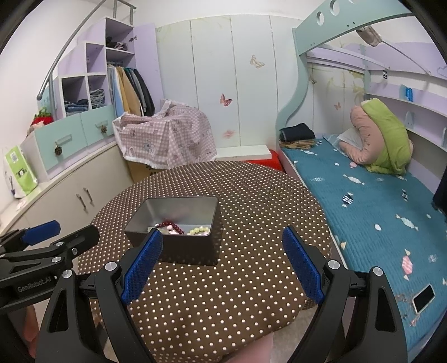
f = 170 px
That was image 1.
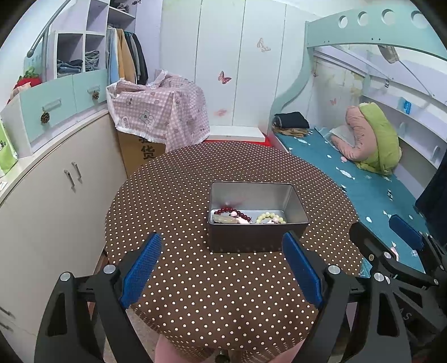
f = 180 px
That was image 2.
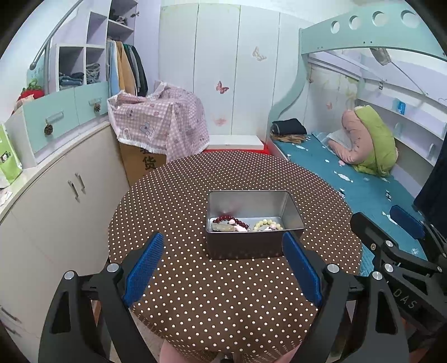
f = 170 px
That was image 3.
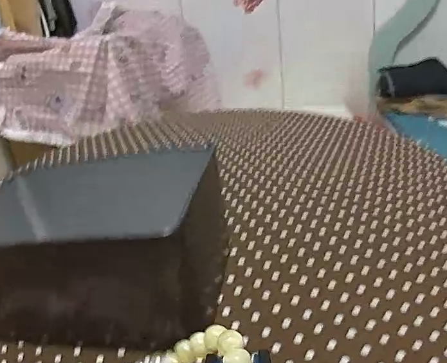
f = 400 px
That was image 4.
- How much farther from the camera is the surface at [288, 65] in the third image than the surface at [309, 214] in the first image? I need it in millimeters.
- 1042 millimeters
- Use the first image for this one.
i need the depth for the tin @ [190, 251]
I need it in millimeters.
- 235 millimeters
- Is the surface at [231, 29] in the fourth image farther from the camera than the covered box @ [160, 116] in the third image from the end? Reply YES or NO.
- YES
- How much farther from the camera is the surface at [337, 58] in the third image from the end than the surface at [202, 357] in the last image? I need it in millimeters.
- 1118 millimeters
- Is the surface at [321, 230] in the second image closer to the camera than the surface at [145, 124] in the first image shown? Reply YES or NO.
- YES
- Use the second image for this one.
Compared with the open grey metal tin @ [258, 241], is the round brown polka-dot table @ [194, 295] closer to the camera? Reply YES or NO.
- YES
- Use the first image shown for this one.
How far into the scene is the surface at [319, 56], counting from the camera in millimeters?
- 1159 millimeters
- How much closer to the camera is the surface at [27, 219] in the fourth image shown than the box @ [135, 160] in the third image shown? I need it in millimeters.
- 929 millimeters
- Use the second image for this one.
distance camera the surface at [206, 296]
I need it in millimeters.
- 198 millimeters
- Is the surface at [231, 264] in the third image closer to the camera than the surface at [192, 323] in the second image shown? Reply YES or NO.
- NO
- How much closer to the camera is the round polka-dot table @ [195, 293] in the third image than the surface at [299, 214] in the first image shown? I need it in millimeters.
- 110 millimeters
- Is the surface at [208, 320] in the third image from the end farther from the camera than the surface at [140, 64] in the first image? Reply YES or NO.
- NO
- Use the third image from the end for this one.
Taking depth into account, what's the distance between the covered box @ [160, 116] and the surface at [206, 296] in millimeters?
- 968 millimeters
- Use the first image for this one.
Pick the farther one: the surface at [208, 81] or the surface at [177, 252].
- The surface at [208, 81]
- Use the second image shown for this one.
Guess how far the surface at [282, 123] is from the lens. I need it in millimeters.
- 1507 millimeters
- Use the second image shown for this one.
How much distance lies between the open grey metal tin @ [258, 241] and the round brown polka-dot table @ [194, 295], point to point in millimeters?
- 120 millimeters
